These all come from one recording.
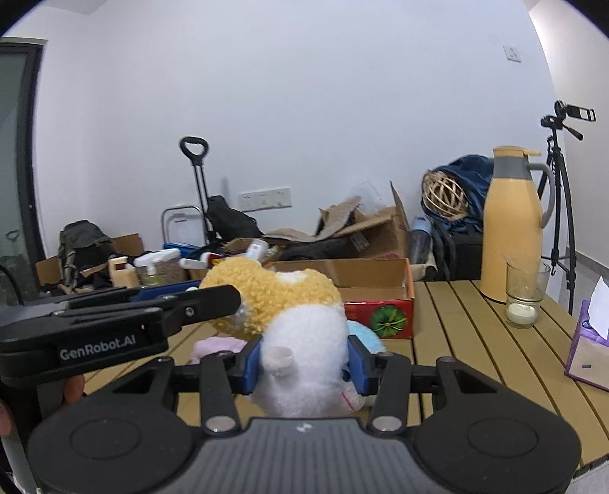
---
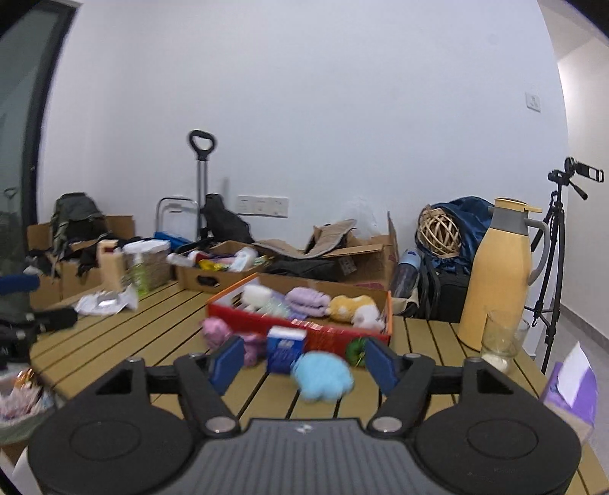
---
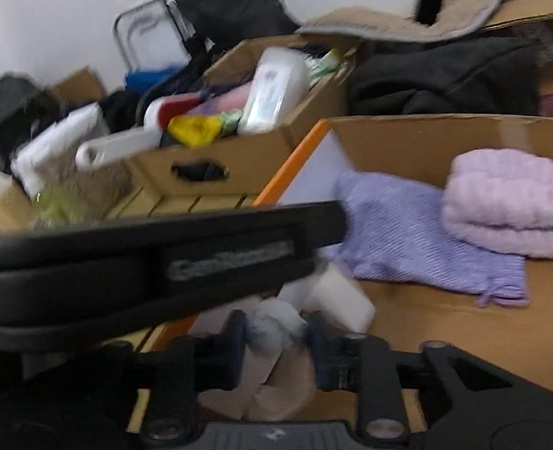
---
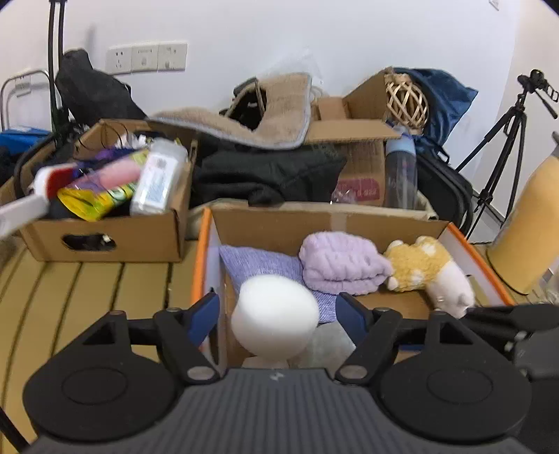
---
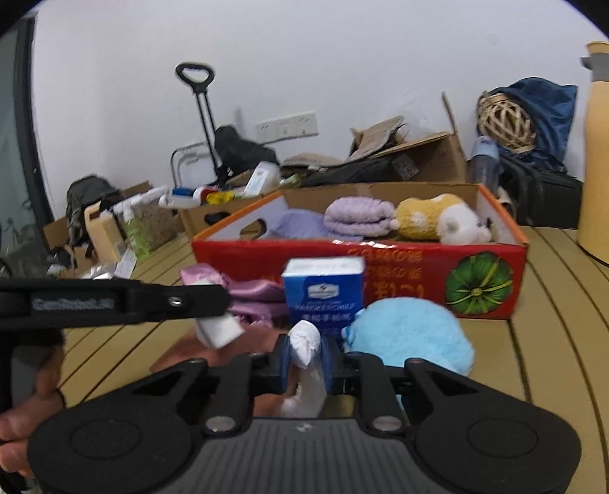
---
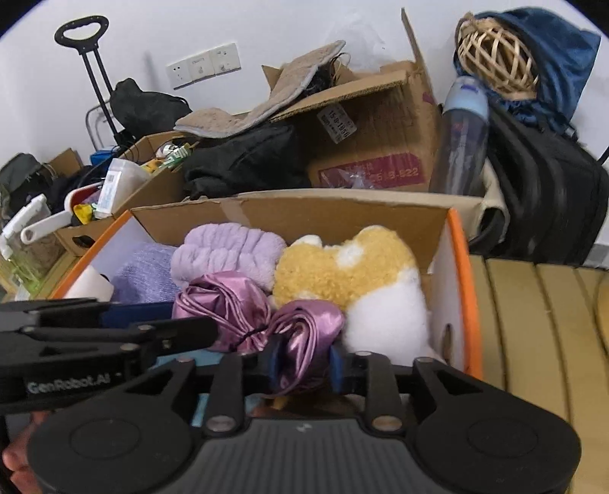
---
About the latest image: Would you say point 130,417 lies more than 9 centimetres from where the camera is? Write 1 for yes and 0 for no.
0
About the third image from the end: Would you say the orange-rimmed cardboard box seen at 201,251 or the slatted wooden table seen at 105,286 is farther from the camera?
The slatted wooden table
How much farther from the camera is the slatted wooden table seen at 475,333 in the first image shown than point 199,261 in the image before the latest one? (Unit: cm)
9.4 centimetres
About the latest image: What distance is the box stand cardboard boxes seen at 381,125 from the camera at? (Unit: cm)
33.1 centimetres
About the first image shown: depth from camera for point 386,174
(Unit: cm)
108.2 centimetres
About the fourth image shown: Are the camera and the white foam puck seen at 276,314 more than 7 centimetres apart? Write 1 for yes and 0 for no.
1
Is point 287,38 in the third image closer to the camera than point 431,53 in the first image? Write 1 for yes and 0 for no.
1
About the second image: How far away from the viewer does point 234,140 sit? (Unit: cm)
119.3 centimetres
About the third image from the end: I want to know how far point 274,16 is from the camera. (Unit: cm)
54.5 centimetres
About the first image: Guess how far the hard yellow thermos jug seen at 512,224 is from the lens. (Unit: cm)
41.0 centimetres
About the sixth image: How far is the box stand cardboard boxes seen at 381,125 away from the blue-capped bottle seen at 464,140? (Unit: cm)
11.3 centimetres
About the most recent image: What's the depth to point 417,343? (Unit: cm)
13.6 centimetres
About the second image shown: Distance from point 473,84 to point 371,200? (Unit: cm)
75.2 centimetres
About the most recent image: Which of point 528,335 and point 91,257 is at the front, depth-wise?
Point 528,335
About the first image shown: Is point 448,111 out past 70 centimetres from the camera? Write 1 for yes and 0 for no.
1
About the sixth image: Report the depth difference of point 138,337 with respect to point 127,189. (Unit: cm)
-18.2 centimetres
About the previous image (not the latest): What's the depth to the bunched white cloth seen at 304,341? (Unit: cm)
13.0 centimetres
